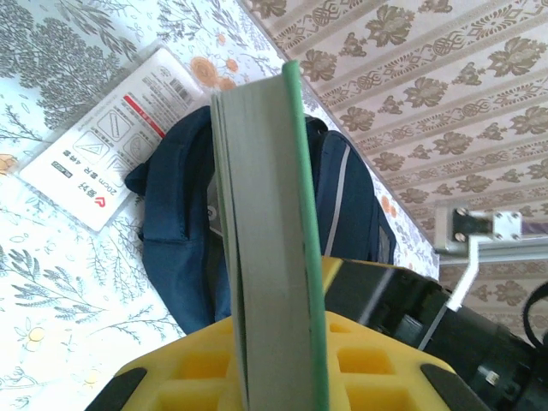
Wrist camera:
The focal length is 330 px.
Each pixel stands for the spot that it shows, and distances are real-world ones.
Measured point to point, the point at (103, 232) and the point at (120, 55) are 7.3 in apart.
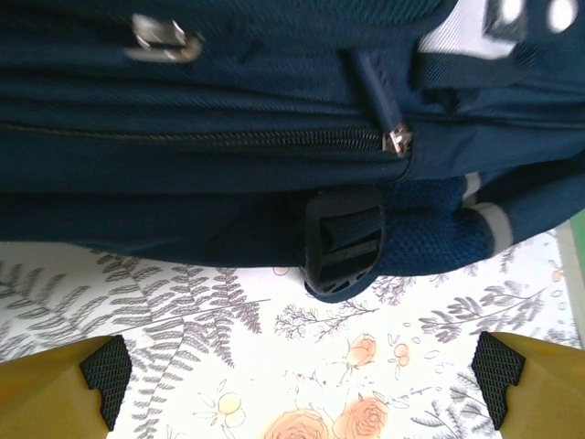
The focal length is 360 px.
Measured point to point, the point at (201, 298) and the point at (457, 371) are 6.4 in apart.
